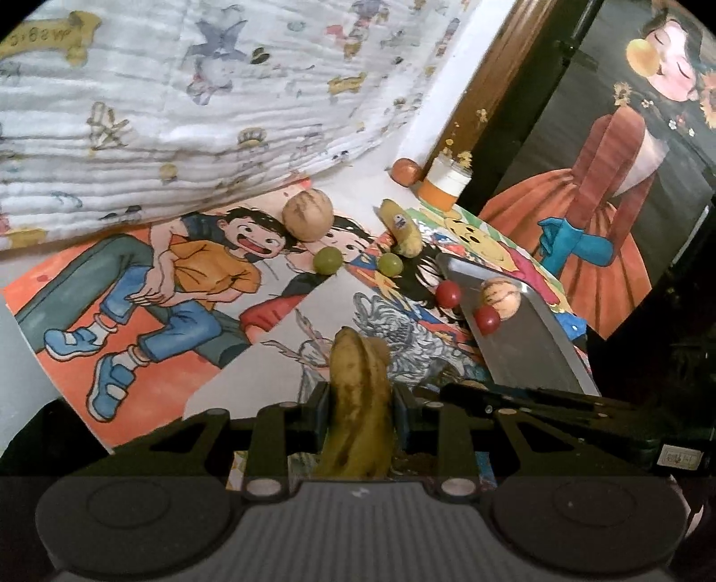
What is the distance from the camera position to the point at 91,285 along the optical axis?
16.3cm

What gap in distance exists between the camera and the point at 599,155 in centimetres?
66.3

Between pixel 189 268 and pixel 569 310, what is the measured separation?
64.1cm

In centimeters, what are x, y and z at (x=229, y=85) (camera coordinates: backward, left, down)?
(-18.2, 9.3, -15.8)

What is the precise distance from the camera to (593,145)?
659mm

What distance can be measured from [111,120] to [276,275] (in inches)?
7.08

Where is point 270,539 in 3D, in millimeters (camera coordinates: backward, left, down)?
(-43, 14, 37)

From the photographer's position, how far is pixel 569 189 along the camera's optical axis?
747 mm

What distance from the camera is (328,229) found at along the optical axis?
1.051 ft

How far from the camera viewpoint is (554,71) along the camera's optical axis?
2.003 ft

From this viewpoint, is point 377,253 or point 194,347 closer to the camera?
point 194,347

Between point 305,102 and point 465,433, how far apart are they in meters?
0.305

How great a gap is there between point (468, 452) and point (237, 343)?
0.534 ft

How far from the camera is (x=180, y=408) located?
14.7cm

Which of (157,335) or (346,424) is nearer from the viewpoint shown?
(346,424)

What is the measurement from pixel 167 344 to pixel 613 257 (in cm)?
105.6

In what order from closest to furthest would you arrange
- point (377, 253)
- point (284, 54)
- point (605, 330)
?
1. point (284, 54)
2. point (377, 253)
3. point (605, 330)

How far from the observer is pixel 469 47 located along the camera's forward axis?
0.530 m

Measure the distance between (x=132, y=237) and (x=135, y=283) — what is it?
1.93 inches

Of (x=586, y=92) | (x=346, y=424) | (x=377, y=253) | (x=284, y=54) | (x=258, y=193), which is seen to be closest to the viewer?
(x=346, y=424)

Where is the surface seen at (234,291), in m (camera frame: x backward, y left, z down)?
(-0.231, 0.092, -0.013)

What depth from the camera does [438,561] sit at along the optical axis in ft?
0.125

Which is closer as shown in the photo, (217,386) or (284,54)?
(217,386)
